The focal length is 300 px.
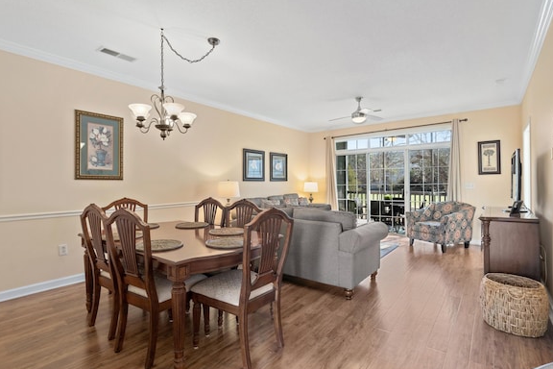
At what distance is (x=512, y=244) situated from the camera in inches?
114

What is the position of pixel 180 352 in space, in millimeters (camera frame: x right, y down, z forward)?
(-609, 1067, 1892)

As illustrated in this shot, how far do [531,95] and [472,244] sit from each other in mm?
2958

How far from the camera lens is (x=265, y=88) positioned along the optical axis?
4632 millimetres

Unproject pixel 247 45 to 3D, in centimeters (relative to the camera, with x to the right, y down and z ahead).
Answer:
(-31, -148, 317)

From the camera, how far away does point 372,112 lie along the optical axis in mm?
6205

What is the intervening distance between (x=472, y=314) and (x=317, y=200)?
5371mm

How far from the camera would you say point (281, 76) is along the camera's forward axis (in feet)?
13.5

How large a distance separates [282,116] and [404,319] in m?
4.82

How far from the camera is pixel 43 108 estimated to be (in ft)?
11.0

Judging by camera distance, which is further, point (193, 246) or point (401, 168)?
point (401, 168)

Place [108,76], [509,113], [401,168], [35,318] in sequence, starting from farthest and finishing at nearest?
[401,168]
[509,113]
[108,76]
[35,318]

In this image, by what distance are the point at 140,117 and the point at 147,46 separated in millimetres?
899

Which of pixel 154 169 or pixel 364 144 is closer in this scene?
pixel 154 169

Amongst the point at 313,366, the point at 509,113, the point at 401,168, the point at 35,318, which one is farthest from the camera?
the point at 401,168

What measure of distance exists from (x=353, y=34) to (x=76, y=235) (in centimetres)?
390

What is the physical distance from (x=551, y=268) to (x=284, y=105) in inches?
171

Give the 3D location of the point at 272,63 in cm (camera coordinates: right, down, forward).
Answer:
(-5, -149, 367)

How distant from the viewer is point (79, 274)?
3644 mm

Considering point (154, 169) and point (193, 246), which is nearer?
point (193, 246)

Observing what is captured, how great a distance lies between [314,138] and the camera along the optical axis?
319 inches

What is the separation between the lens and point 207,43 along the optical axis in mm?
3130

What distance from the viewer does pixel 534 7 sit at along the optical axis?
2.51 metres
